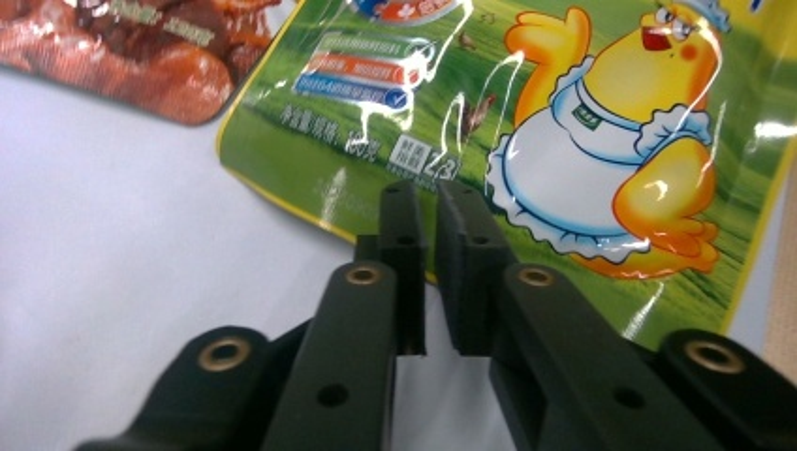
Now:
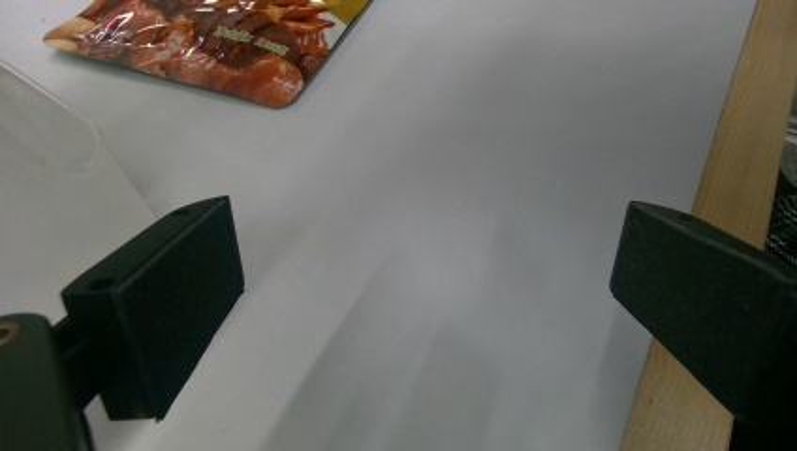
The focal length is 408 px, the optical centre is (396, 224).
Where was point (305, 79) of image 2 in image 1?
[234, 83]
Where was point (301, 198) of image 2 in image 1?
[216, 274]
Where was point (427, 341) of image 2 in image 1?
out of view
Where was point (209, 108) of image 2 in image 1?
[94, 121]
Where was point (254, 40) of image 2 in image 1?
[164, 21]
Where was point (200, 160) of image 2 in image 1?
[70, 207]
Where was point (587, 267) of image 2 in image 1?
hidden
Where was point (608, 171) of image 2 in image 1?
hidden
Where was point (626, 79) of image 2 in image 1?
hidden
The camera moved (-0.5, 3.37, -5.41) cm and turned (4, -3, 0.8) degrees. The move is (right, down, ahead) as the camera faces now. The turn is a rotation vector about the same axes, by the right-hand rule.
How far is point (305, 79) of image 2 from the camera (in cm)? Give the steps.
Same point in image 1: (234, 83)
Lens distortion: small
With the camera's turn undone = (234, 83) rotated by (-4, 3, -0.8) degrees = (260, 119)
Parallax in x = 260 - 305 = -45 px
Pixels from centre = 260 - 396 = -136 px
Depth = (focal length * move right - pixels from centre * move ahead) / parallax = (408 * (-0.5) - (-136) * (-5.41)) / (-45) = (-204 - 735.76) / (-45) = -939.76 / (-45) = 20.9 cm
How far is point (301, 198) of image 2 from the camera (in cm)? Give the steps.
Same point in image 1: (216, 274)
Lens distortion: small
With the camera's turn undone = (216, 274) rotated by (-4, 3, -0.8) degrees = (240, 304)
Parallax in y = 304 - 198 = 106 px
Pixels from centre = 304 - 224 = 80 px
Depth = (focal length * move down - pixels from centre * move ahead) / parallax = (408 * 3.37 - 80 * (-5.41)) / 106 = (1374.96 - (-432.8)) / 106 = 1807.76 / 106 = 17.1 cm
